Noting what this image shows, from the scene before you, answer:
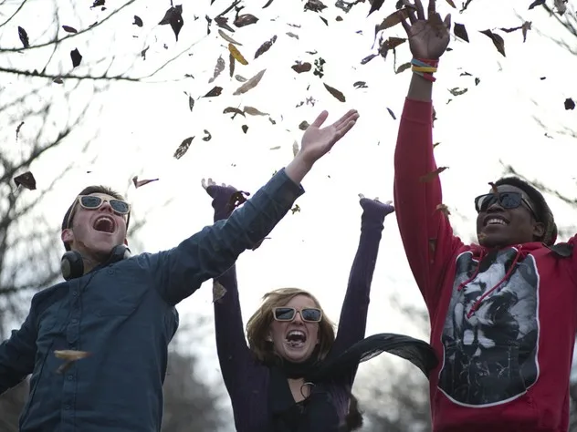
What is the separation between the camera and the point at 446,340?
526cm

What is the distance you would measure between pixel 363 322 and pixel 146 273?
54.3 inches

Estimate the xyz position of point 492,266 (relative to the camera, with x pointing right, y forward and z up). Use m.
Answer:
(0.96, 5.36, -0.24)

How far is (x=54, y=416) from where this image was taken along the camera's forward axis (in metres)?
4.88

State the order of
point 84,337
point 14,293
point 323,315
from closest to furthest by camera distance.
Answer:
point 84,337, point 323,315, point 14,293

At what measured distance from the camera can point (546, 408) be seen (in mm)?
4898

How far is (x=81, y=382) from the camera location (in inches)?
192

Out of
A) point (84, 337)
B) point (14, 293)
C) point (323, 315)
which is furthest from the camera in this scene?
point (14, 293)

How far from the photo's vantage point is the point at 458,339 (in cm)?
519

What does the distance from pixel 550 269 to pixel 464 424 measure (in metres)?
0.83

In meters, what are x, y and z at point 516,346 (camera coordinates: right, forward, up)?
(1.01, 5.04, -0.58)

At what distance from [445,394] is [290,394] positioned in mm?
953

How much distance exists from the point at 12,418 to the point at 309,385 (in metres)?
12.5

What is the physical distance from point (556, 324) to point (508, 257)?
44cm

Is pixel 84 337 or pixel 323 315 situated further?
pixel 323 315

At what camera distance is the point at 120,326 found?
5.03 m

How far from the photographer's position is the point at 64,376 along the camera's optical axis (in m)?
4.94

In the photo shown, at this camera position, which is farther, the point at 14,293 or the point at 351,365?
the point at 14,293

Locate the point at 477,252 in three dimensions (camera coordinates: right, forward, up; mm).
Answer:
(919, 5549, -180)

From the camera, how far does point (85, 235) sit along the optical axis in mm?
5449

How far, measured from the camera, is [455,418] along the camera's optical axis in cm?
505

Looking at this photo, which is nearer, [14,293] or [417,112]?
[417,112]

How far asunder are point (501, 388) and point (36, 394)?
2.05m
